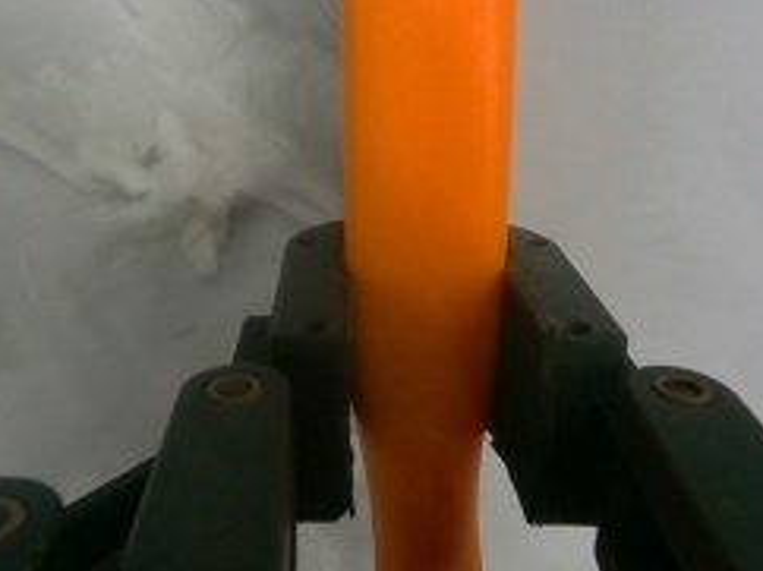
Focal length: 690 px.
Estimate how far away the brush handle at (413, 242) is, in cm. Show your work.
Actual span ~ 2.1 cm
Edge pixels: (345, 242), (506, 242)
Apparent span = 506 - 345 = 161 px
Distance = focal length * actual span / apparent span = 690 * 2.1 / 161 = 9.0 cm
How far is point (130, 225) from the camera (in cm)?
15.6
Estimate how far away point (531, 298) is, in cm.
8.3
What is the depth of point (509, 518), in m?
0.163
